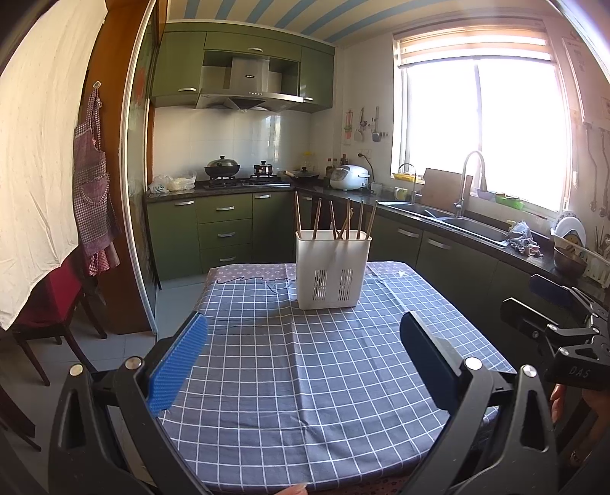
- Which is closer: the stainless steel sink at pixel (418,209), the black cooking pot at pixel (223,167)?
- the stainless steel sink
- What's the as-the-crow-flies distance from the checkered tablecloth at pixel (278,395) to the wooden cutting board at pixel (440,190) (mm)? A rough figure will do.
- 1563 millimeters
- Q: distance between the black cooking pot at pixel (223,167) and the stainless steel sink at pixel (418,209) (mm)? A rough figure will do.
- 1559 millimeters
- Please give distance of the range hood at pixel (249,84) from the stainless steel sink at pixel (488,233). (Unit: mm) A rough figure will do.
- 2184 millimeters
